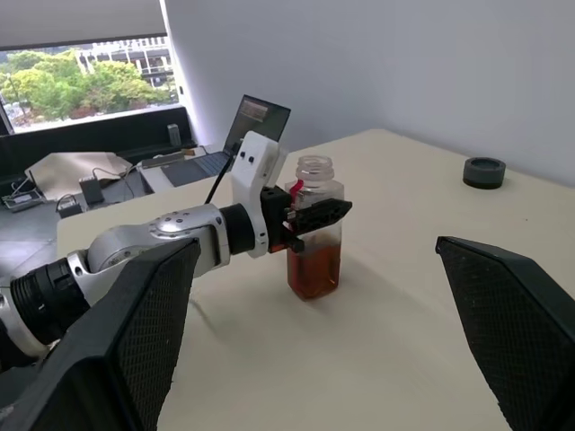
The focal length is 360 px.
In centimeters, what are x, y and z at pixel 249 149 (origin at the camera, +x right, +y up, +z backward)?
(-3.0, 6.1, -33.1)

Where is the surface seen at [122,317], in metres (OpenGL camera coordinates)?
(-0.027, -0.018, -0.061)

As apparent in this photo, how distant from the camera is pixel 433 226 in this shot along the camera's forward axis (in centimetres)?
51.8

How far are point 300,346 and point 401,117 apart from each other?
68.8cm

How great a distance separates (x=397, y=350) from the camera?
0.336 m

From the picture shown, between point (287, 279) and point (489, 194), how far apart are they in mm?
392

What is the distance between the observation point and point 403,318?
37.0cm

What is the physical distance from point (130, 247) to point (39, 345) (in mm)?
98

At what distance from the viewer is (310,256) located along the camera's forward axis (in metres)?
0.377

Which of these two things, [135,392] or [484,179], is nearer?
[135,392]

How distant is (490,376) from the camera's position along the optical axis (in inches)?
3.06

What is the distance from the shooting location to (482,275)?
8.0cm

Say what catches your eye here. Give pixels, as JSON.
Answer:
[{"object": "small clear squarish plastic bottle", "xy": [314, 229]}]

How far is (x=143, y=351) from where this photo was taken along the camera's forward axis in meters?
0.064

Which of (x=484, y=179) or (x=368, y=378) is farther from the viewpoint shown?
(x=484, y=179)

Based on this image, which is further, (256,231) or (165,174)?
(165,174)

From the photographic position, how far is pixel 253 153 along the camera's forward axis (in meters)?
0.325

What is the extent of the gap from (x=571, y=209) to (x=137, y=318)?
65.5cm
